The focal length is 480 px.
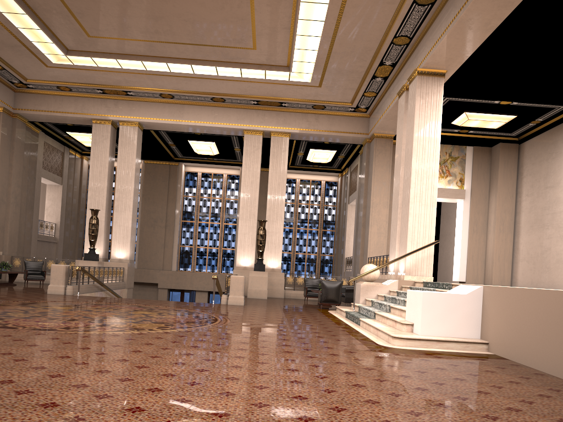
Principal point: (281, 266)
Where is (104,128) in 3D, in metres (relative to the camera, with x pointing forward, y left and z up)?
(18.46, 6.74, 5.25)

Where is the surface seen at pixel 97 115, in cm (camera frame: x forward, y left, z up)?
(1828, 696, 572)

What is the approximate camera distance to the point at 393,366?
541 cm

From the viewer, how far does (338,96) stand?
17128 mm

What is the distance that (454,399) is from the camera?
4.08m

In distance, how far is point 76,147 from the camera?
23.9 m

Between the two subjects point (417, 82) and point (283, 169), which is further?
point (283, 169)

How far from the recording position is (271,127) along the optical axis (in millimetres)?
18471

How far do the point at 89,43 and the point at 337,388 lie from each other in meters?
14.2

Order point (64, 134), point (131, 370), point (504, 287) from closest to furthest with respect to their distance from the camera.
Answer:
point (131, 370), point (504, 287), point (64, 134)

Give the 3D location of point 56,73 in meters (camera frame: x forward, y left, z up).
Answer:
(16.61, 7.72, 6.63)

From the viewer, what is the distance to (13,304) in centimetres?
972

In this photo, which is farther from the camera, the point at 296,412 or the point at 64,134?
the point at 64,134

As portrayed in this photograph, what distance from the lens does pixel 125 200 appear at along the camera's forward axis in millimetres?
18459

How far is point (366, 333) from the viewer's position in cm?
846

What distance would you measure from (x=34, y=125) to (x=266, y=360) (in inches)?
747

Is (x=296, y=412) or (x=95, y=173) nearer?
(x=296, y=412)

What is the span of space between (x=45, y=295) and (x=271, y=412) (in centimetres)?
1079

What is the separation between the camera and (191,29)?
43.4 ft

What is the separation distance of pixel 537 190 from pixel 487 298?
38.5 feet

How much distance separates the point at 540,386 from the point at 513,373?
58cm

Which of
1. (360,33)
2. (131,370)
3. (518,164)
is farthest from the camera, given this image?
(518,164)

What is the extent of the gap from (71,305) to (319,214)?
1739cm
